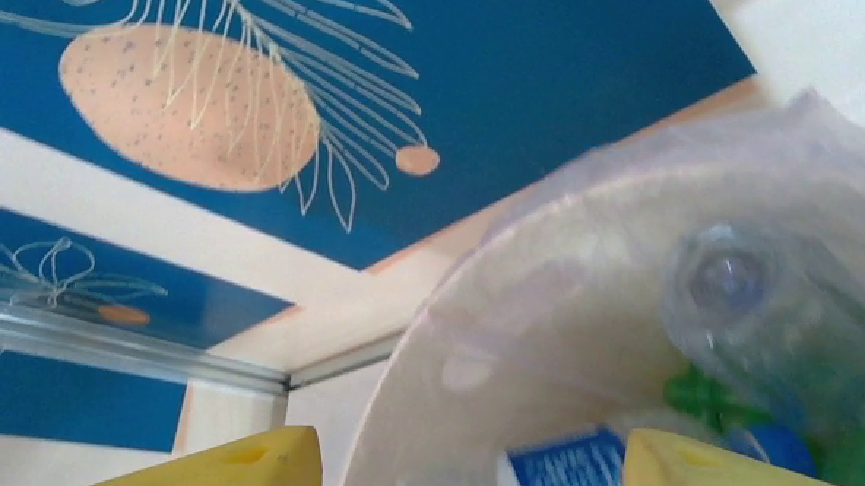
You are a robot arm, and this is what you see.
Starting at the middle of the photo, does the path to the bottle located at [764, 311] head away from or towards the right border? Answer: towards
Could a small leftward step, from the camera's view, help line the gripper up with the bottle located at [764, 311]? Answer: no
